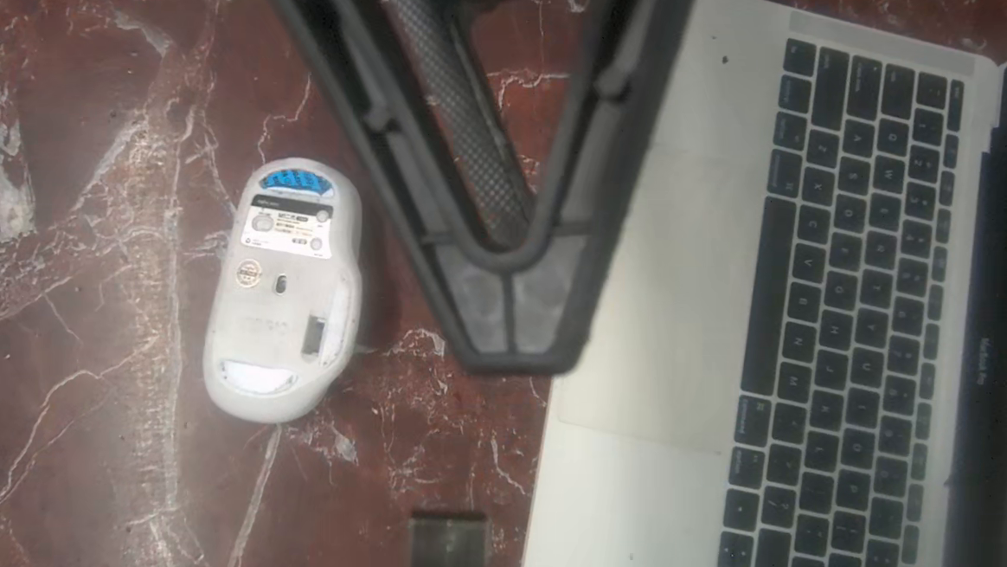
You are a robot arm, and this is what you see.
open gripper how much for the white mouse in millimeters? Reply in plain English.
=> Approximately 63 mm.
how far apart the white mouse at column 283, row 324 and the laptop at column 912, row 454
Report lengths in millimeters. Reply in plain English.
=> About 315 mm.
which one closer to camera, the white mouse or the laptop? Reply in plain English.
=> Should be the white mouse.
